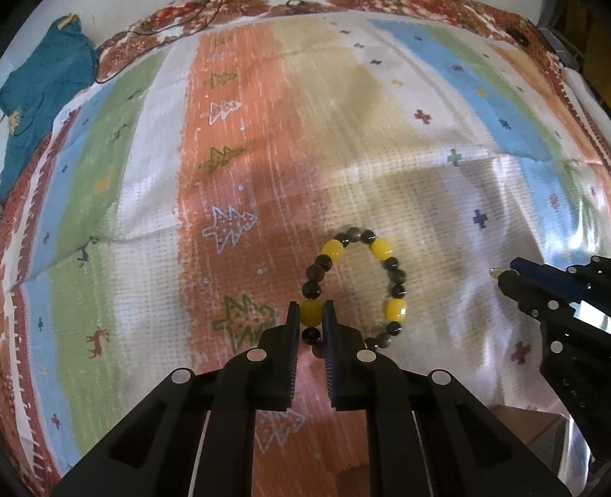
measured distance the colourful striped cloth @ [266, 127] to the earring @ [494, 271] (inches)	8.6
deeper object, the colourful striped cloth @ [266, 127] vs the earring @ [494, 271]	colourful striped cloth
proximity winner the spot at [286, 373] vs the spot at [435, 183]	spot at [286, 373]
